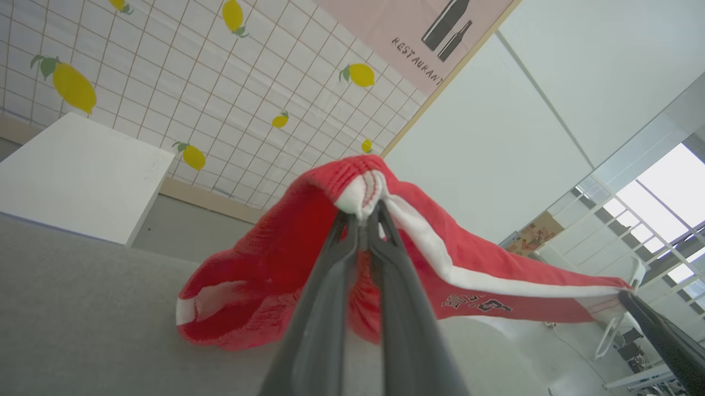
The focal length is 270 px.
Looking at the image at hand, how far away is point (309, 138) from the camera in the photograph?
695mm

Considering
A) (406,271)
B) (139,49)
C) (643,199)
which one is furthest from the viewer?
(643,199)

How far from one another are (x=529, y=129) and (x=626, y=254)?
2873mm

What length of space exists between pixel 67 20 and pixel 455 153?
1.104m

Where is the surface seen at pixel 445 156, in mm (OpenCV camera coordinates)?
(367, -123, 1048)

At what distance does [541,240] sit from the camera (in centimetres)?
237.6

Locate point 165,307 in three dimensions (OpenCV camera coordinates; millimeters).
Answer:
(-155, 100, 219)

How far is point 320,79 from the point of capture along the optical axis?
60.9cm

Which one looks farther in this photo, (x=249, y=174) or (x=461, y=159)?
(x=461, y=159)

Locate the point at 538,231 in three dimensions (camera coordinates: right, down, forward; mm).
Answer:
(1683, 391, 2373)

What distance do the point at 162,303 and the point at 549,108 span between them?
4.209ft

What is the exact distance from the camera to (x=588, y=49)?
35.35 inches

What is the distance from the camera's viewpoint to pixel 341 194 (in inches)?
3.50

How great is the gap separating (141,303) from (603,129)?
1.645 m

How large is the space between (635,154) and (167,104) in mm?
3765

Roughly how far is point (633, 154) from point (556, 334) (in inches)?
81.49

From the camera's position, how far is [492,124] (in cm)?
100.4

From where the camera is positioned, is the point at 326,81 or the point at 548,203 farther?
the point at 548,203

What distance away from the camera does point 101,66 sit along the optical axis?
0.503 m

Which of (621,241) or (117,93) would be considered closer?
(117,93)

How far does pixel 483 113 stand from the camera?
96.3 centimetres

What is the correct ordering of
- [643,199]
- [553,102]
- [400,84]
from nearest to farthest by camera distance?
[400,84]
[553,102]
[643,199]

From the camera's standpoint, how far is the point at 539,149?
45.03 inches
